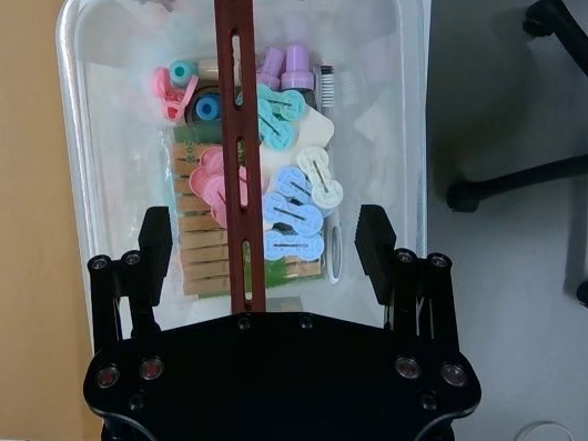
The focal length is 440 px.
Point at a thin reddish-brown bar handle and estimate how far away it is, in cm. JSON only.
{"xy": [232, 10], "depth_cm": 20.0}
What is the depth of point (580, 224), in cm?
92.7
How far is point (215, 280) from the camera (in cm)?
37.8
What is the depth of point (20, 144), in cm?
44.4
